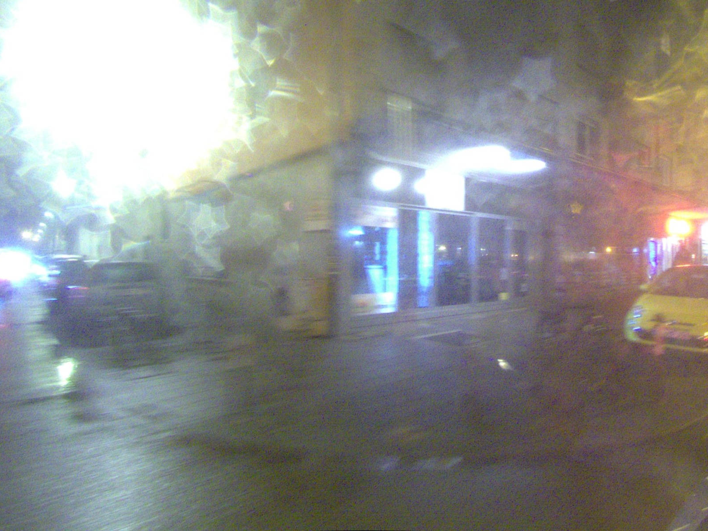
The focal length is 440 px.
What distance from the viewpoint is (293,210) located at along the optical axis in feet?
31.0

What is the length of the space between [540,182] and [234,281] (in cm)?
886

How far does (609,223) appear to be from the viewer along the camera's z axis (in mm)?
15772

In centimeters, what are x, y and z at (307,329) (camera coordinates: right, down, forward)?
(-88, 119, 847)

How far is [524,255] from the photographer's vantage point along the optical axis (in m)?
12.7

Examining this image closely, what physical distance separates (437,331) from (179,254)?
10585mm

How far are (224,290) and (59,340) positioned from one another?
4.52m

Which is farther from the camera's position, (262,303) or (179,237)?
(179,237)

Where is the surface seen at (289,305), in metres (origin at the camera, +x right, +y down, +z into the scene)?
(-1.29, 0.77, 8.91)

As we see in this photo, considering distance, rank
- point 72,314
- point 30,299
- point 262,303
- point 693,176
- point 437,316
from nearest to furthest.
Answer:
point 72,314 → point 437,316 → point 262,303 → point 30,299 → point 693,176

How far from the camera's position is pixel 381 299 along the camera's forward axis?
890cm

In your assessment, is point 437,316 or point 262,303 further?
point 262,303

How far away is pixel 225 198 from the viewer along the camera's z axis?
12.2m

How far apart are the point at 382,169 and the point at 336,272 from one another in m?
2.28

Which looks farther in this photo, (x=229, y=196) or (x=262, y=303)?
(x=229, y=196)

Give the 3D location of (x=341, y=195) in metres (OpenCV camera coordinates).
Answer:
(-0.23, -1.26, 8.24)

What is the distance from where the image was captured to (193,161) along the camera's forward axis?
1408cm

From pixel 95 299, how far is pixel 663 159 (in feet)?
69.2

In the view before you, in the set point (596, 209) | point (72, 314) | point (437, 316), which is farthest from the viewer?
point (596, 209)

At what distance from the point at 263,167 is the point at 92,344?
16.6ft

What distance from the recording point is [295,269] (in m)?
8.83

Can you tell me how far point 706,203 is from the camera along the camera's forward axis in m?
17.8

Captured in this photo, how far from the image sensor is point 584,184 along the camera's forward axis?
500 inches
